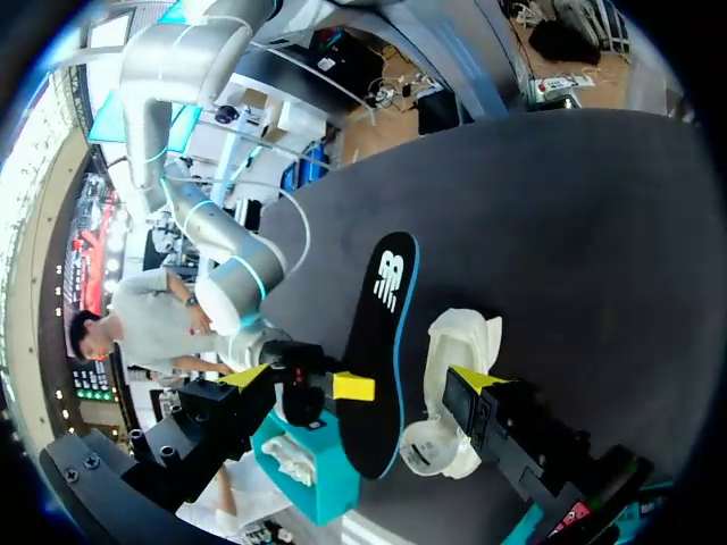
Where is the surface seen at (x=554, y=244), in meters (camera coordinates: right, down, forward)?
(0.276, -0.048, 0.258)

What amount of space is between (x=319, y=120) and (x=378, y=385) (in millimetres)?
2109

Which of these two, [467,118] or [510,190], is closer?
[510,190]

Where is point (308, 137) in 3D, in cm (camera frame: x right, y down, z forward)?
(-45.2, -120.1, 177.4)

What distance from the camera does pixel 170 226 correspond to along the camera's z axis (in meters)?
1.806

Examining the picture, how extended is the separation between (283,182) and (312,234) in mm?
1922

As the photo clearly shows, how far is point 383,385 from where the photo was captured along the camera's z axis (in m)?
0.204

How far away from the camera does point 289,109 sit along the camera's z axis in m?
1.500

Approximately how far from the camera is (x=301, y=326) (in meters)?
0.662

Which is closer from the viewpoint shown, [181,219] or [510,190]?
[510,190]

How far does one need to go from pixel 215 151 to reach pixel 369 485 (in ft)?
15.060

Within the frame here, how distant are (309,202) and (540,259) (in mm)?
618

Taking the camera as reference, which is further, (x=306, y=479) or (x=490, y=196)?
(x=306, y=479)

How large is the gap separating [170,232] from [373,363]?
2.590 metres

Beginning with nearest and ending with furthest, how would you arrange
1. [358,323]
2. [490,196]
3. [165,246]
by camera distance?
[358,323] → [490,196] → [165,246]

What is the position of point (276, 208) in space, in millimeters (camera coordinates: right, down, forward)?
(-323, -267, 853)

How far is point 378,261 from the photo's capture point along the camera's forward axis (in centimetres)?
24.7

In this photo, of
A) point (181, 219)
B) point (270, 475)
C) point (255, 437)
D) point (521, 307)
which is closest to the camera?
point (521, 307)

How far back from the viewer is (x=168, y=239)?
1889 millimetres

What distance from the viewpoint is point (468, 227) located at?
358 mm

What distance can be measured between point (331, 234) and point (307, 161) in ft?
5.441

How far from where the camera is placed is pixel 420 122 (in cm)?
89.2

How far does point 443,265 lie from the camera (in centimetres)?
38.7
